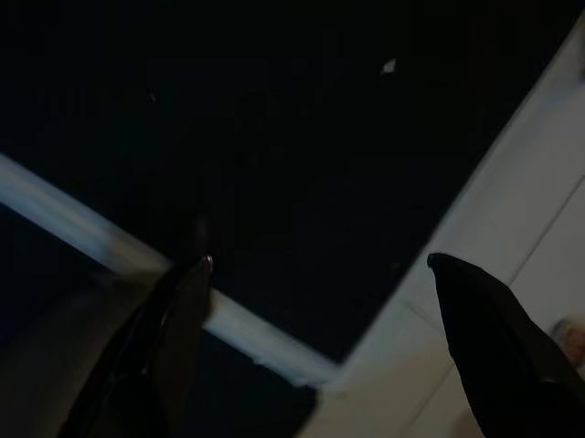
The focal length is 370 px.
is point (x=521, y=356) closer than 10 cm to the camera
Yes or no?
Yes
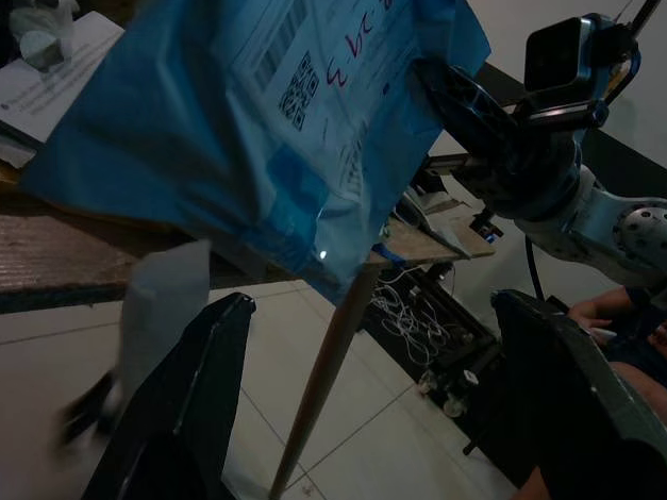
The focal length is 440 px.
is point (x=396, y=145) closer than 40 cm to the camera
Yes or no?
Yes
